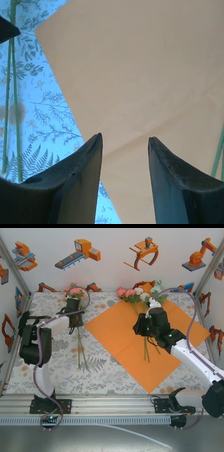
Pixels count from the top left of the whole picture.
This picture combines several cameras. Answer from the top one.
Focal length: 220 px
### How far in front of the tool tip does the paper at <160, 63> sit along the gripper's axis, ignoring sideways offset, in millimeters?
196 millimeters

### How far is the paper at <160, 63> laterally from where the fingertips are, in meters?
0.051 meters to the right

